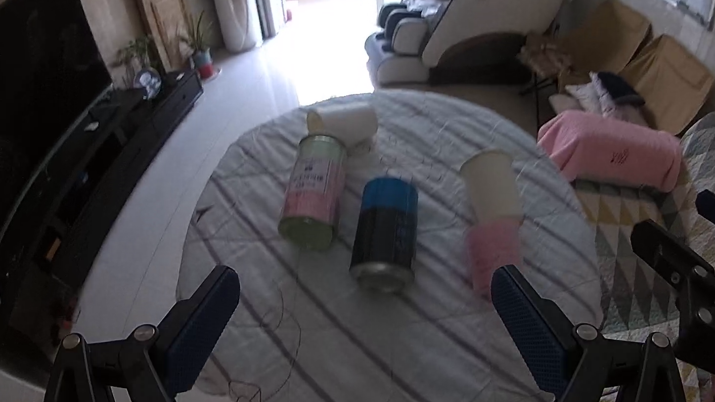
Suppose you stand behind the camera facing the same way. Which shoulder, left or right, is the TV stand at 104,160 farther from?
Answer: Right.
Bucketing x into two bins where bin 0 is the left half, which does the part of the TV stand at 104,160 fall in, column 1 or column 0?
Answer: Column 0.
